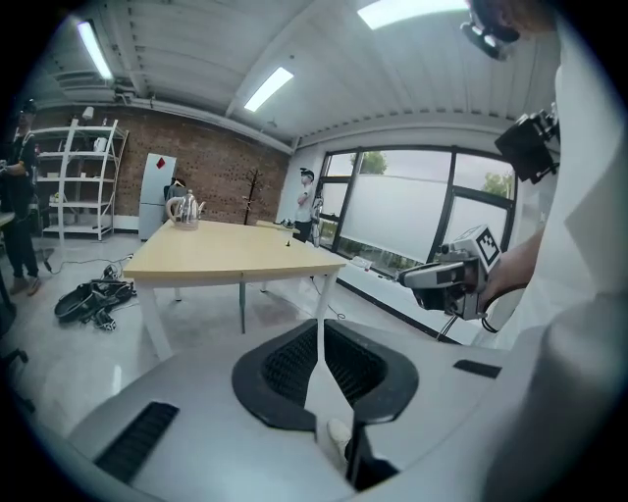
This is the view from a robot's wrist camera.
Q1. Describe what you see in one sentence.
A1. Past the black-edged jaws of a gripper, a light-topped table with a shiny kettle on it stands in a bright room with people, white shelves, a fridge and large windows, while a hand on the right holds another gripper device.

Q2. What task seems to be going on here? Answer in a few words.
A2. Unclear; possibly approaching a table with hand-held grippers

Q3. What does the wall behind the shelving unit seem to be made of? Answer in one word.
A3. Brick

Q4. For this image, determine the depth of the point at (258,321). Measure in m. Roughly is fine.
A4. Roughly 1.2 m

